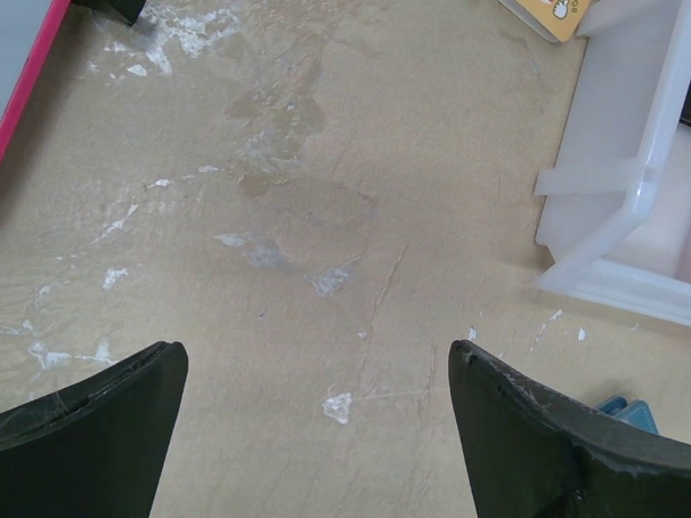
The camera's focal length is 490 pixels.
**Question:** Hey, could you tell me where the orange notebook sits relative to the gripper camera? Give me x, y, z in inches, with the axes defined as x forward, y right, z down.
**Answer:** (9.9, 4.1, -5.2)

